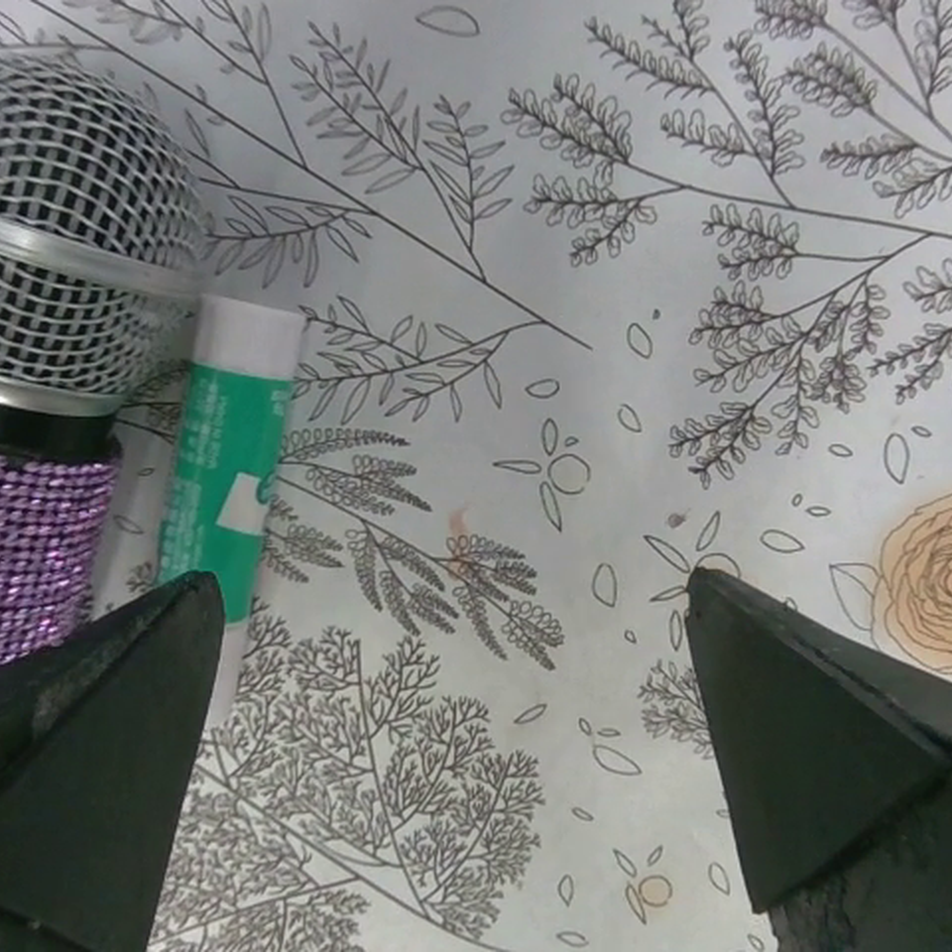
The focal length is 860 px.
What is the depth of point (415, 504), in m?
0.174
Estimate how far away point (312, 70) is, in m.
0.161
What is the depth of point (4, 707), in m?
0.086
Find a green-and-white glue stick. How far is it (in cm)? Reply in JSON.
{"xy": [246, 348], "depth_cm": 15.1}
